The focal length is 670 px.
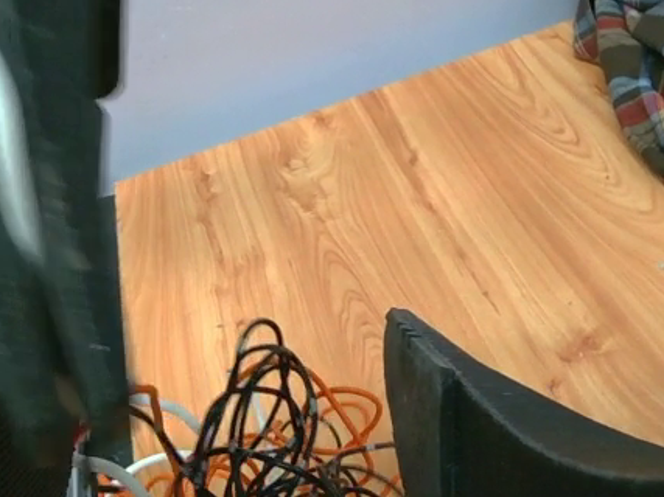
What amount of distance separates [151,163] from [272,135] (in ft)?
0.445

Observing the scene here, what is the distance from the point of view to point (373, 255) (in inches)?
19.41

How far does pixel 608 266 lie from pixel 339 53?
0.328 meters

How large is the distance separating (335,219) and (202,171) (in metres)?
0.150

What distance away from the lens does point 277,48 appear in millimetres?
623

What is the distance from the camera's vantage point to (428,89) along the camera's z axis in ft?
2.024

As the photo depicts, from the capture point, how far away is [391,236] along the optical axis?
0.503 meters

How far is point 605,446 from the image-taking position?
0.078 meters

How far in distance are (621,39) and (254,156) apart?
31.7 cm

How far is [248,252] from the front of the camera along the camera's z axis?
0.522 metres

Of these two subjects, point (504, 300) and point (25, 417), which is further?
point (504, 300)

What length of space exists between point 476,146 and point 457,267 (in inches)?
5.03

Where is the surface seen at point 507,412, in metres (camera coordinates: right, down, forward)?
(0.023, 0.022, 0.091)

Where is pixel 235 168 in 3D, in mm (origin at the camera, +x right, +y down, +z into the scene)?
(-88, -72, 597)

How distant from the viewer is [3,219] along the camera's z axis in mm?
78

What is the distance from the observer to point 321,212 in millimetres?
537

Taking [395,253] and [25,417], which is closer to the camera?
[25,417]

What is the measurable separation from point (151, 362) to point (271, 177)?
196 mm

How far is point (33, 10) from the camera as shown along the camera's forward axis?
0.263ft

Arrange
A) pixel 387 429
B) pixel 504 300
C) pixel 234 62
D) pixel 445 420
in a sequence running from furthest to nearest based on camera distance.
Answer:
pixel 234 62 > pixel 504 300 > pixel 387 429 > pixel 445 420

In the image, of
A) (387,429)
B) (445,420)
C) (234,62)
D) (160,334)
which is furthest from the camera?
(234,62)

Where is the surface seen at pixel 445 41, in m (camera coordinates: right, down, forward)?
(0.111, -0.206, 0.671)
